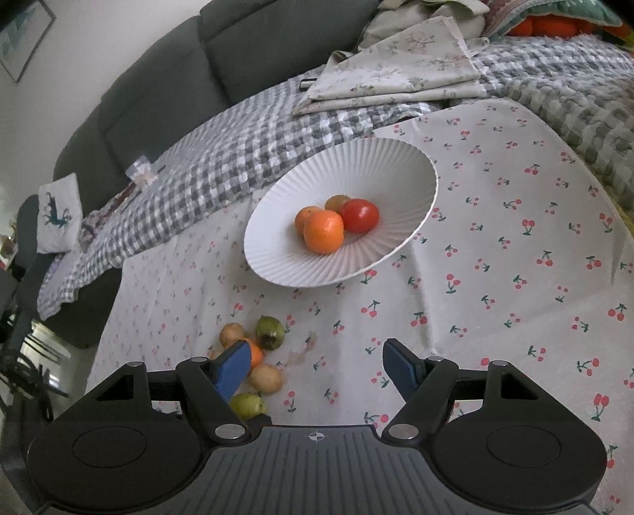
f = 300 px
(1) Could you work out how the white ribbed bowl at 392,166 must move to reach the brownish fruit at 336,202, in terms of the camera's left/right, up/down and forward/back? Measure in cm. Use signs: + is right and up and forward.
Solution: (-6.3, -4.1, 0.9)
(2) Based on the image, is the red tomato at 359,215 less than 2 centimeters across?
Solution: nope
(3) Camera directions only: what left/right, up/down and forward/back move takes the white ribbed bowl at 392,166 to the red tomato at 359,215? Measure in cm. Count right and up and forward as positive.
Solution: (-4.2, -6.1, -2.6)
